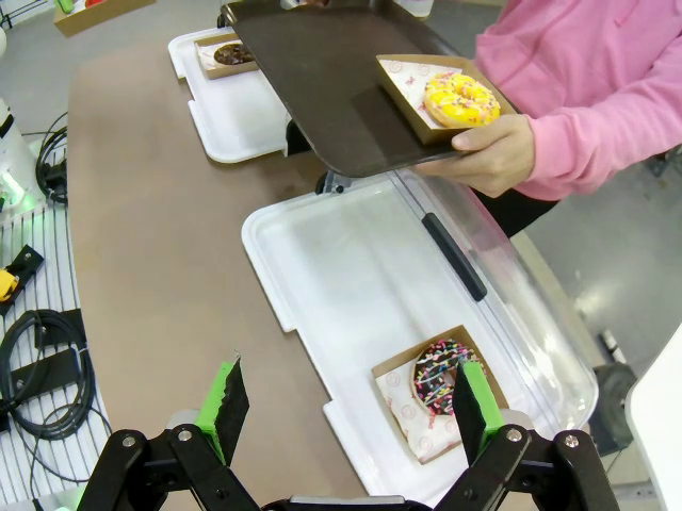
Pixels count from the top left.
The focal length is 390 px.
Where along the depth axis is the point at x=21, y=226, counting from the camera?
About 24.8 in

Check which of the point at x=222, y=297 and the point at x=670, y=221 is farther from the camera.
The point at x=670, y=221

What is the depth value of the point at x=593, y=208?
About 82.6 in

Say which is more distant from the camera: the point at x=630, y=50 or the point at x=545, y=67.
The point at x=545, y=67

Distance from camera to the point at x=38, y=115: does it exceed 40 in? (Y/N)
Y

